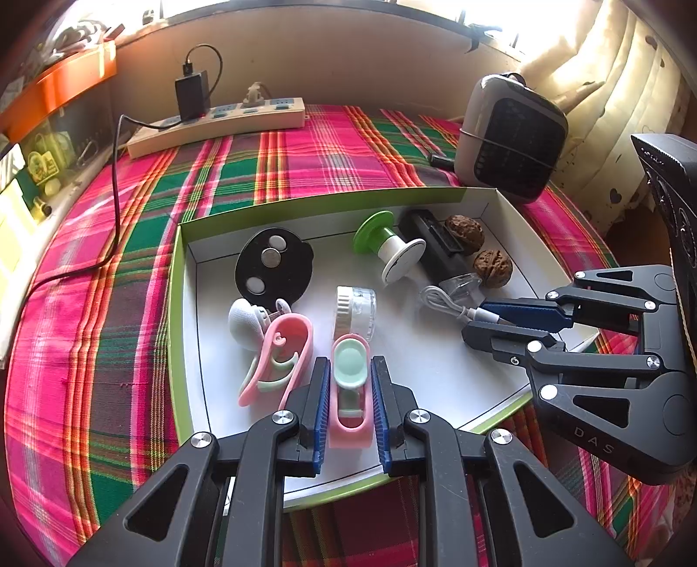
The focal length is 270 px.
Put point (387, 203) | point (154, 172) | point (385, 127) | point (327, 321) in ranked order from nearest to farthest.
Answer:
point (327, 321) → point (387, 203) → point (154, 172) → point (385, 127)

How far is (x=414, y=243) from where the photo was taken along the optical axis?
13.7cm

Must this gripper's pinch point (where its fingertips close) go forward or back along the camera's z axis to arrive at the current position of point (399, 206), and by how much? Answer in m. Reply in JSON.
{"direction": "forward", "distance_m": 0.042}

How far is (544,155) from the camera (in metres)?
0.192

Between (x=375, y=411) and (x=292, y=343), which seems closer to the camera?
(x=375, y=411)

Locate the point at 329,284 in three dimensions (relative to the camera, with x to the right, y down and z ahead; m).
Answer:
(-0.011, -0.007, 0.158)

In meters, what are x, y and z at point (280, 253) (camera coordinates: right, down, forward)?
(-0.036, -0.023, 0.139)

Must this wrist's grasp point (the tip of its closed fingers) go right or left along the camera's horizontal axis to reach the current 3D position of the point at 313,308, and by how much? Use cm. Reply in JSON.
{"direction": "left", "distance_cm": 1.9}

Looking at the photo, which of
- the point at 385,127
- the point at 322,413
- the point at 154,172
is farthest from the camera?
the point at 385,127

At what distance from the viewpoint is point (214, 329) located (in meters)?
0.132

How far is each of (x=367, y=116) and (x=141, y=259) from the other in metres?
0.368

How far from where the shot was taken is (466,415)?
0.123 metres

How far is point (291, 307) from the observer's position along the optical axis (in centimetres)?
14.6

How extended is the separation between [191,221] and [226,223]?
0.071ft

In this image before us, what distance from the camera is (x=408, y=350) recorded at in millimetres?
141

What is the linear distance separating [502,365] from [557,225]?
0.799ft

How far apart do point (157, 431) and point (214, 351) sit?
5.6cm

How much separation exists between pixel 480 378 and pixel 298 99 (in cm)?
39.9

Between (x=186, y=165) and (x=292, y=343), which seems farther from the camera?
(x=186, y=165)

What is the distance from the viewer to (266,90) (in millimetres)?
318

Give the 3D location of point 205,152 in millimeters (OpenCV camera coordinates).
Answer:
(-165, -166, 246)

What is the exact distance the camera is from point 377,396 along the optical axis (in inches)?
3.58

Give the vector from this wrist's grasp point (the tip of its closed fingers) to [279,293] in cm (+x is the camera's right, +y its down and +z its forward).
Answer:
(-3.6, -3.6, 0.6)

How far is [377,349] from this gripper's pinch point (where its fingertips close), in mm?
19

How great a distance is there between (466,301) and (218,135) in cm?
33.6

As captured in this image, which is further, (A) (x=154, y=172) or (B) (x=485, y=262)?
(A) (x=154, y=172)

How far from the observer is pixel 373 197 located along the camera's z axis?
16.3 cm
